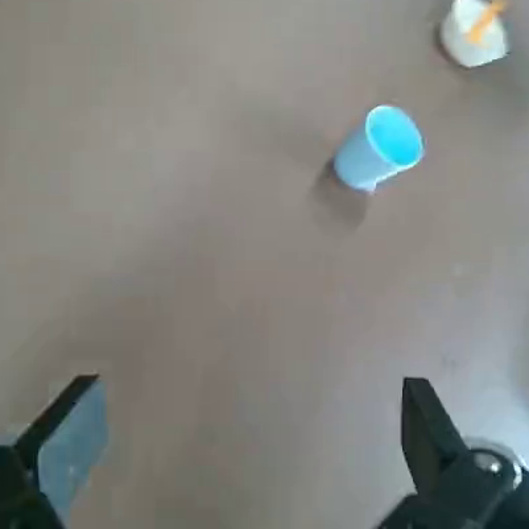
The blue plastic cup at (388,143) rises 8.6 centimeters from the table.
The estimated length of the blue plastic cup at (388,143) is 10.5 centimeters.
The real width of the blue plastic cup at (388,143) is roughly 6.8 centimeters.
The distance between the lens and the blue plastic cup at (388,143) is 59.7 centimeters.
